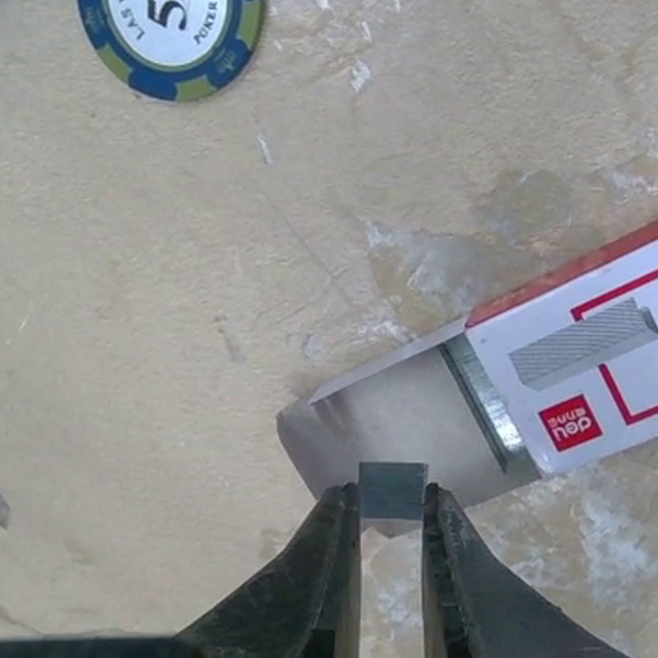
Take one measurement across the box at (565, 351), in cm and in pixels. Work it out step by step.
Real size ~ 3.9 cm
Edge pixels: (532, 282), (615, 453)
Apparent size = sqrt((615 - 532)**2 + (453 - 282)**2) = 190 px
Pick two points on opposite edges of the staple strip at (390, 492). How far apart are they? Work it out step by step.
Real size ~ 1.2 cm
Edge pixels: (359, 492), (422, 492)
Apparent size = 422 - 359 = 63 px
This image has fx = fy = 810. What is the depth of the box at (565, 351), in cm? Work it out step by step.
Distance from the camera = focal length * real size / apparent size = 810 * 3.9 / 190 = 16.6 cm
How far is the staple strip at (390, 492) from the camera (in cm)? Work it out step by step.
Distance from the camera = focal length * real size / apparent size = 810 * 1.2 / 63 = 15.4 cm
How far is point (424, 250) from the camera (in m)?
0.172
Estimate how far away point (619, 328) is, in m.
0.155
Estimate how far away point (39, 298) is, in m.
0.196
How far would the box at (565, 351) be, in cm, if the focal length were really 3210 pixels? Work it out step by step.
Distance from the camera = focal length * real size / apparent size = 3210 * 3.9 / 190 = 65.9 cm
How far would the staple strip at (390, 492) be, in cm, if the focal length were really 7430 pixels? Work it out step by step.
Distance from the camera = focal length * real size / apparent size = 7430 * 1.2 / 63 = 141.5 cm
